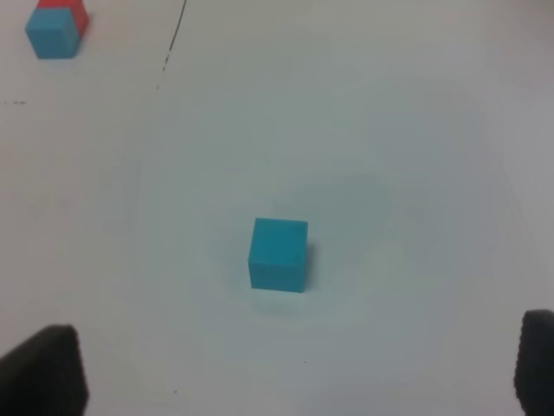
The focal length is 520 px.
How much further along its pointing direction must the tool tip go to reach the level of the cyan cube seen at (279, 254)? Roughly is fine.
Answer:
Approx. 25 centimetres.
